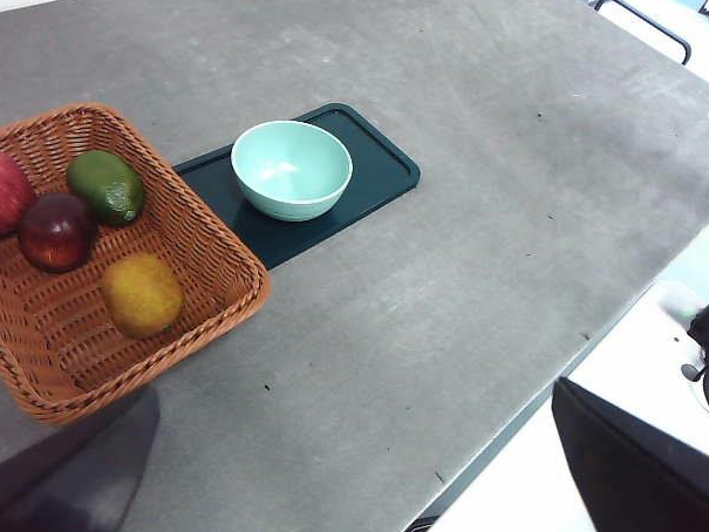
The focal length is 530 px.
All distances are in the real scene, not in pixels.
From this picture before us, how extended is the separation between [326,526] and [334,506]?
0.015 metres

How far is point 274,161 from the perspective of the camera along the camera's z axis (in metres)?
0.588

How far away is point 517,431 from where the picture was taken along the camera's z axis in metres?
0.464

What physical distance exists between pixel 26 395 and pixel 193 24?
1.889ft

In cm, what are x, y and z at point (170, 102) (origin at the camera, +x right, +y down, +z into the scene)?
(-22.1, -19.6, 64.3)

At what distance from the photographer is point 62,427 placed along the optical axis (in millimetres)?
407

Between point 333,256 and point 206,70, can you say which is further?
point 206,70

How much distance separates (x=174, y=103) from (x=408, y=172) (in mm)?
293

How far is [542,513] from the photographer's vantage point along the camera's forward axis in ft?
1.394

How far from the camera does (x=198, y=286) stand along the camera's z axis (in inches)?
19.12

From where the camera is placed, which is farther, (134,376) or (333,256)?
(333,256)

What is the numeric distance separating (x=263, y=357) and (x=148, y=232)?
17.0 centimetres

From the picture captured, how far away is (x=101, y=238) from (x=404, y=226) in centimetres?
30.4

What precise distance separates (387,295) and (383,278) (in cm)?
2.1

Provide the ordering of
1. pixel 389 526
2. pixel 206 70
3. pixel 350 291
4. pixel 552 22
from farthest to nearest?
pixel 552 22 > pixel 206 70 > pixel 350 291 > pixel 389 526

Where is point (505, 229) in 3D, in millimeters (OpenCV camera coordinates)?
(173, -42, 608)

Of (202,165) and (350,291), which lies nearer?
(350,291)

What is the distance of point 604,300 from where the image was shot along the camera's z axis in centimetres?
56.6

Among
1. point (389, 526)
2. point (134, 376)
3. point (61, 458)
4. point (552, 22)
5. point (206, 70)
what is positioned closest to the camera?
point (61, 458)

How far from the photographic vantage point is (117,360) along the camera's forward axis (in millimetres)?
435

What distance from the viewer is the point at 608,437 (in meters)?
0.098

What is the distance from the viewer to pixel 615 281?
0.585 meters

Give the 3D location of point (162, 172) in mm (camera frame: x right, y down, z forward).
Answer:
(-175, -85, 487)
